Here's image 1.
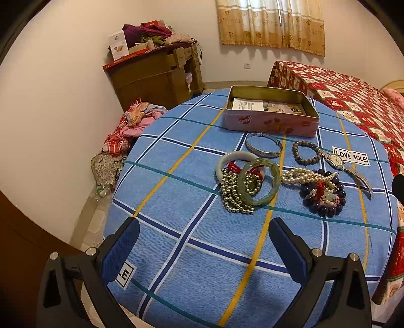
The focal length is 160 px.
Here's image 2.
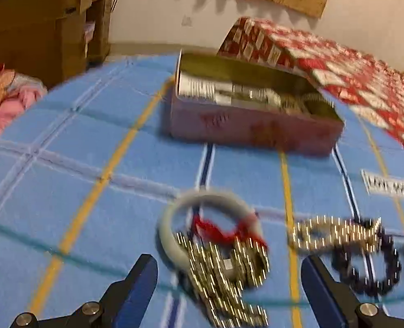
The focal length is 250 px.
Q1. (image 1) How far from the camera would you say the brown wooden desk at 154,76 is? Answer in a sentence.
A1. The distance between the camera and the brown wooden desk at 154,76 comes out to 100.3 centimetres.

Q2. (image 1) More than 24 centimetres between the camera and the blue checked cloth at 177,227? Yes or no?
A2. no

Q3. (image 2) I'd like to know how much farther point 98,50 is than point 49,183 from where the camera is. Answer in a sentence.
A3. The camera's distance to point 98,50 is greater than its distance to point 49,183 by 150.6 centimetres.

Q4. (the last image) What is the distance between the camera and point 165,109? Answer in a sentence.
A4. Point 165,109 is at a depth of 29.4 centimetres.

